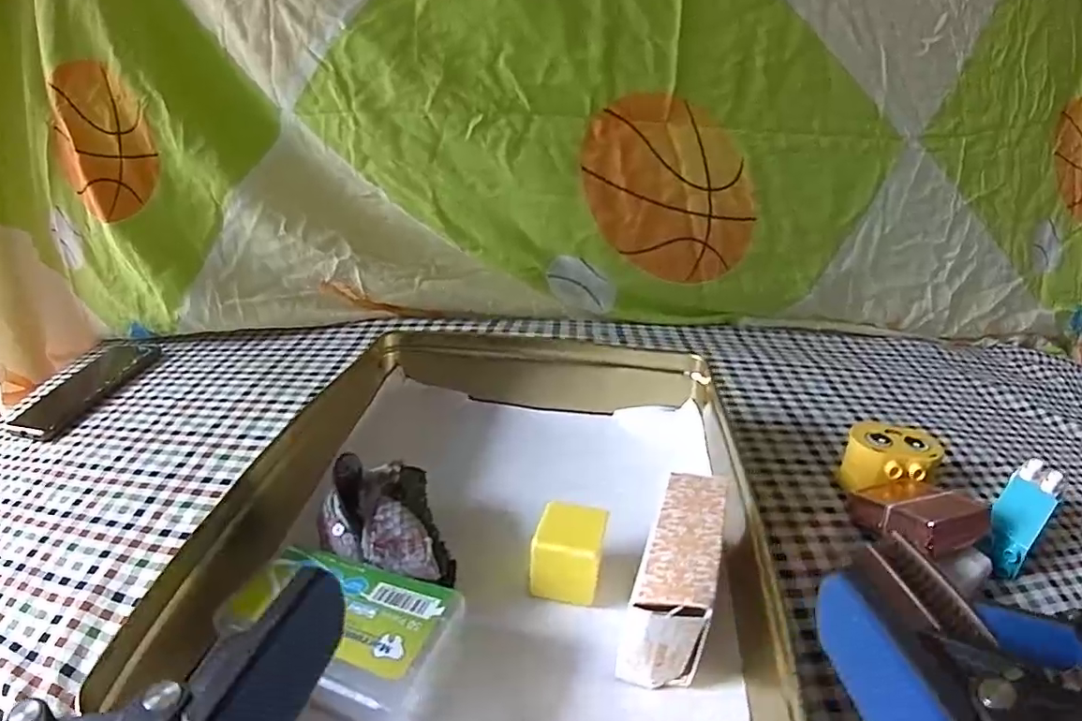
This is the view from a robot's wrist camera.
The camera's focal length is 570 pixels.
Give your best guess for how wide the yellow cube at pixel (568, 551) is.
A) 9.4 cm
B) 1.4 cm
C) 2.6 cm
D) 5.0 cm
C) 2.6 cm
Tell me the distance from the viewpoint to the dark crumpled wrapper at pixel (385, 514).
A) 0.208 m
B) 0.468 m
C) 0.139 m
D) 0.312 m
A) 0.208 m
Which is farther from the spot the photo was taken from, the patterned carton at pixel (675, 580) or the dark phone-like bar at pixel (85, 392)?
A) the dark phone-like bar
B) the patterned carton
A) the dark phone-like bar
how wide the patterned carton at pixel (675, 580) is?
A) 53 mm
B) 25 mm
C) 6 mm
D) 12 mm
B) 25 mm
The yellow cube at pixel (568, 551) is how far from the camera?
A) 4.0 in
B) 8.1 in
B) 8.1 in
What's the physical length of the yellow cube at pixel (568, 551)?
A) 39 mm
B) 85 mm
A) 39 mm
